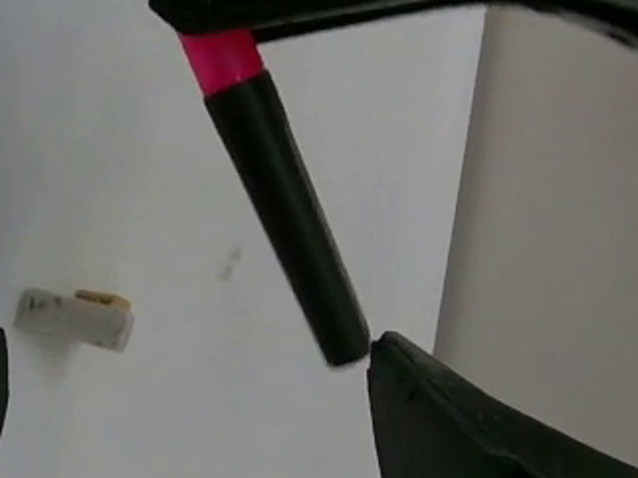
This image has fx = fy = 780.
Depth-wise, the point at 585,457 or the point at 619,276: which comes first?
point at 585,457
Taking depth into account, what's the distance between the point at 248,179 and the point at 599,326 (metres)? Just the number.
0.58
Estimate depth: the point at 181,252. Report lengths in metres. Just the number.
0.47
